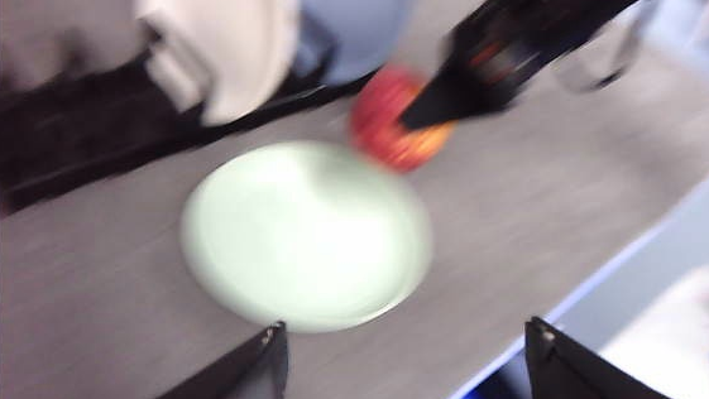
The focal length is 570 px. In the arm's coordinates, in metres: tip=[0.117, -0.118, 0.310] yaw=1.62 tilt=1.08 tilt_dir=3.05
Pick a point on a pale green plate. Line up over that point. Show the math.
Pale green plate: at (303, 235)
Where the gripper would land: below the picture
Gap right in the picture ~ -0.020 m
Gap up in the picture ~ 0.258 m
Picture right, in the arm's axes = (cos(yaw), sin(yaw)) = (cos(1.62), sin(1.62)) = (-0.049, 0.999)
Picture up, in the arm's axes = (-sin(yaw), cos(yaw)) = (-0.999, -0.049)
Move = gap right * picture right + gap up * picture up = -0.020 * (-0.049, 0.999) + 0.258 * (-0.999, -0.049) = (-0.257, -0.033) m
New position = tip + move = (0.117, -0.118) + (-0.257, -0.033) = (-0.140, -0.151) m
Length of the move = sqrt((-0.257)**2 + (-0.033)**2) = 0.259 m
Lined up before moving (within 0.02 m)? 0.259 >= 0.02, so no
